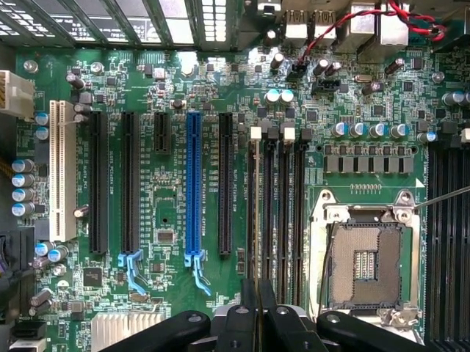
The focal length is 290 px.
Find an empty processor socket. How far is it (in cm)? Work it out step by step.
Location: (366, 265)
Opposite edges: (364, 307), (366, 224)
Size in the image = √((366 - 364)² + (307 - 224)²) = 83 px
True size ≈ 5.7 cm
Depth = focal length × true size / size in the image = 290 × 5.7 / 83 = 19.9 cm
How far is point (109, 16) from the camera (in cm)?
15.2
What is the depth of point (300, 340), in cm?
8.8
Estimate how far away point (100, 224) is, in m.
0.185
